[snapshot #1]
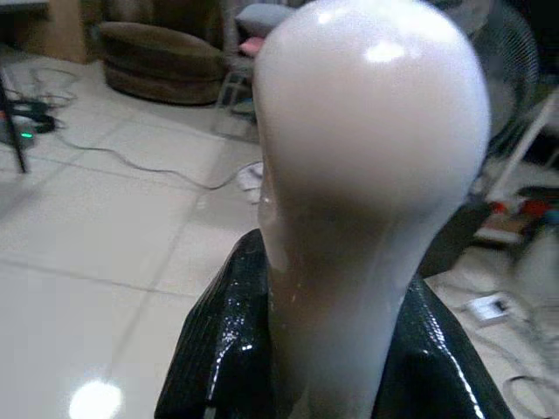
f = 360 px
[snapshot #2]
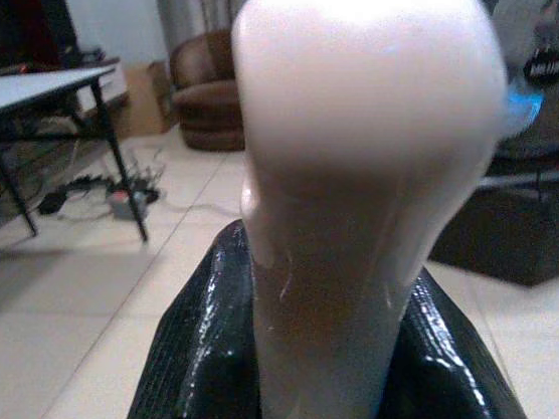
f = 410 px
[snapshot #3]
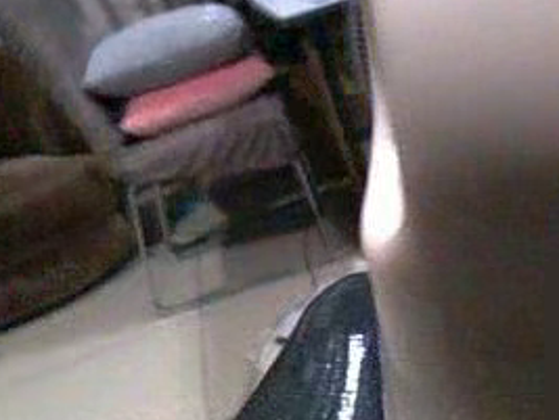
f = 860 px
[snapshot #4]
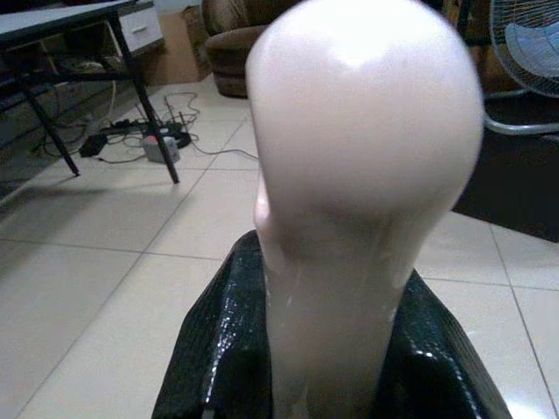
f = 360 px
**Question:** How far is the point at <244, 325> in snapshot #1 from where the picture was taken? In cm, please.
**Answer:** The camera sees the point at <244, 325> in snapshot #1 at a depth of 5.7cm.

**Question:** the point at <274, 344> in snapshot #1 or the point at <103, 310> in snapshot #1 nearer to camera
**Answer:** Of the point at <103, 310> in snapshot #1 and the point at <274, 344> in snapshot #1, the one nearer the lens is the point at <274, 344> in snapshot #1.

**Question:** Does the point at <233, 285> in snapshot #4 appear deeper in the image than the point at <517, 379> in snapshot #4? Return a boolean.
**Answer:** false

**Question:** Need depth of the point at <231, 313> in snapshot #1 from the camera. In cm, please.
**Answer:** The z-distance from the camera to the point at <231, 313> in snapshot #1 is 5.9cm.

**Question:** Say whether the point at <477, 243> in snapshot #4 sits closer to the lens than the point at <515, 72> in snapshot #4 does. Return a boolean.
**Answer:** false

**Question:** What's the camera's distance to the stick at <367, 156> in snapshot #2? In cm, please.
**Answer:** Looking through the camera, the stick at <367, 156> in snapshot #2 is about 5.1cm away.

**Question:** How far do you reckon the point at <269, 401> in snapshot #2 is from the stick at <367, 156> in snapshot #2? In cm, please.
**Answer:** The distance separating the point at <269, 401> in snapshot #2 and the stick at <367, 156> in snapshot #2 is roughly 4.1cm.

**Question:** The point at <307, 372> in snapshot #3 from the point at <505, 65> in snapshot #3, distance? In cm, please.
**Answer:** As the crow flies, the point at <307, 372> in snapshot #3 to the point at <505, 65> in snapshot #3 is 3.0cm.

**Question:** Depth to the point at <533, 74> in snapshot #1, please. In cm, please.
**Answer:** From where the picture was taken, the point at <533, 74> in snapshot #1 is about 82.3cm away.

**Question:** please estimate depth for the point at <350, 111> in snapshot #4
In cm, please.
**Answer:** From the lens, the point at <350, 111> in snapshot #4 is about 4.9cm away.

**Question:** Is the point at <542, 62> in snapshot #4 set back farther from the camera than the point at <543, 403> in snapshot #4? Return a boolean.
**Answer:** true

